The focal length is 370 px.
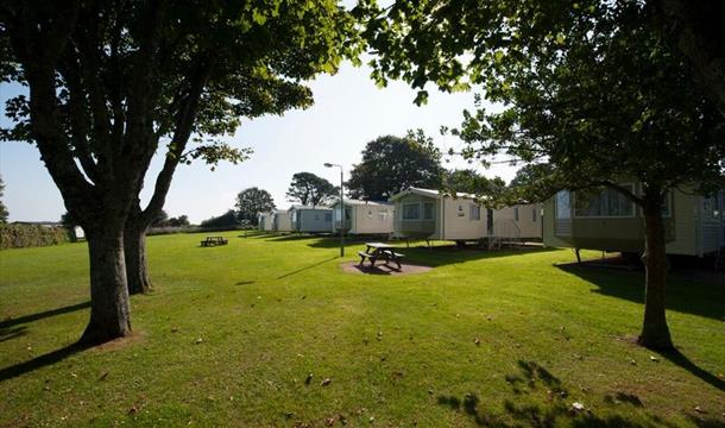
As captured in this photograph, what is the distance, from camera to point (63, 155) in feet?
18.3

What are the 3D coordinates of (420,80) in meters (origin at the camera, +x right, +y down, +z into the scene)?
(0.65, -1.51, 4.13)

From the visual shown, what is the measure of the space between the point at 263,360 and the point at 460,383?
109 inches

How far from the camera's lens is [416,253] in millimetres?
20812

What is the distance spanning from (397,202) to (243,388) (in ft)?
76.7

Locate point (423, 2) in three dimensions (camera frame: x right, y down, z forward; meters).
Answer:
(0.69, -2.40, 4.16)

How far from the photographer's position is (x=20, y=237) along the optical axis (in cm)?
2969

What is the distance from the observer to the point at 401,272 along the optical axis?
44.7ft

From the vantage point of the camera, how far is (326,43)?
5.05 metres

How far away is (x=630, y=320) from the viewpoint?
741 cm

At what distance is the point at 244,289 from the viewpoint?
1047 cm

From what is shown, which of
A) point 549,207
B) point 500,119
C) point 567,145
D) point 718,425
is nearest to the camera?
point 567,145

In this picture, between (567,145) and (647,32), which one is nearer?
(567,145)

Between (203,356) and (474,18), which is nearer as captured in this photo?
(474,18)

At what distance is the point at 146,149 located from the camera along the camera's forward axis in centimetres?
632

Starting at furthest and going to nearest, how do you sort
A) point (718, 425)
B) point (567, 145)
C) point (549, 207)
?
point (549, 207)
point (718, 425)
point (567, 145)

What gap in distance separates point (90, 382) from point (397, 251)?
18663 mm

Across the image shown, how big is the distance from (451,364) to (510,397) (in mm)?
1016

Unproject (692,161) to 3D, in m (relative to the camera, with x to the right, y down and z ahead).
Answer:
(3.60, -0.58, 3.99)

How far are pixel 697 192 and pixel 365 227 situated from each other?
2982cm

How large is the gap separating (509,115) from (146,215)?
31.1 ft

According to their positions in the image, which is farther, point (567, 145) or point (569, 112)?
point (569, 112)

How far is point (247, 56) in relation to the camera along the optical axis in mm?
5777
